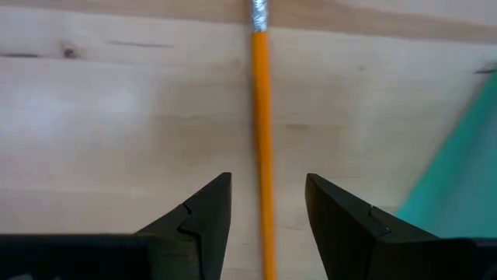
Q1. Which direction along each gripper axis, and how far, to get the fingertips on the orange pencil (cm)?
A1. left: 0.5, up: 4.5 and forward: 2.3

